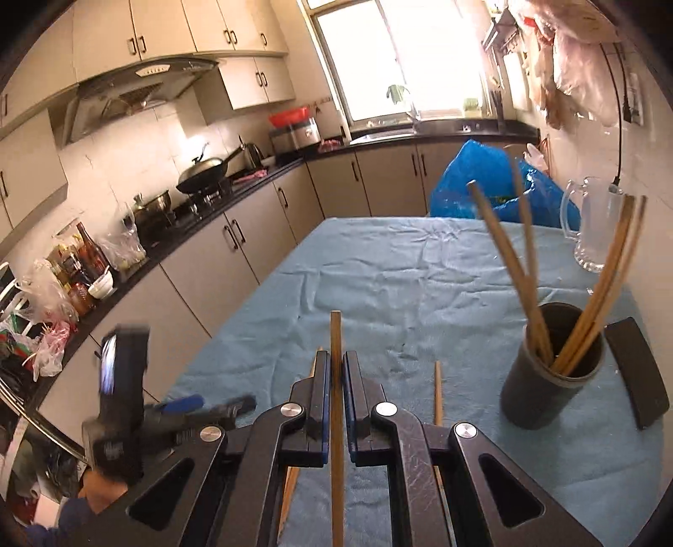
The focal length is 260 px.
Prompt: What's the camera depth reading for the blue tablecloth near (x=379, y=274)? Roughly is fine.
Response: roughly 43 cm

Prompt: which of the blue plastic bag near (x=483, y=165) and the point at (x=212, y=395) does the camera see from farther away
Response: the blue plastic bag near (x=483, y=165)

Prompt: Which of the point at (x=260, y=292) and the cluttered counter near (x=239, y=189) is at the greater distance from the camera?
Response: the cluttered counter near (x=239, y=189)

Prompt: Tell me: the point at (x=319, y=251) or the point at (x=237, y=221), which is nearer the camera?
Response: the point at (x=319, y=251)

Prompt: What depth would a depth sensor at the camera report for the point at (x=202, y=304)? Roughly is fine.
Response: roughly 103 cm

Prompt: closer one? the point at (x=472, y=281) / the point at (x=373, y=161)
Response: the point at (x=472, y=281)

